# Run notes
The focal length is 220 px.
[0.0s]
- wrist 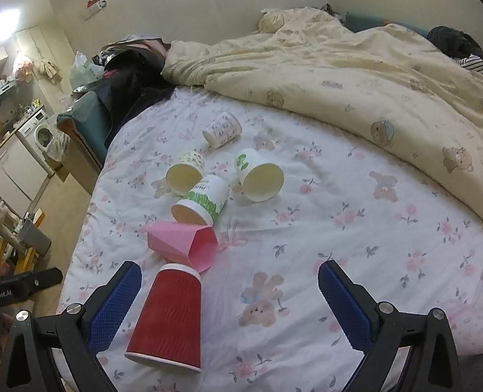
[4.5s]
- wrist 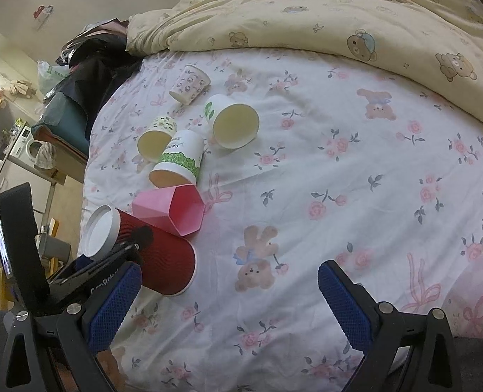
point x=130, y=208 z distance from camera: 0.355m.
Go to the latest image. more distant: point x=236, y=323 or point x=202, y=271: Point x=202, y=271.
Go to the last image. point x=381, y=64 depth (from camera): 0.238m.
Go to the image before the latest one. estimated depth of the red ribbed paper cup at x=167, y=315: 0.189m.
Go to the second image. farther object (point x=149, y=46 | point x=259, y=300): Point x=149, y=46.
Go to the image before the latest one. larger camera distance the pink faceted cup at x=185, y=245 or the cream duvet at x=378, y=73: The cream duvet.
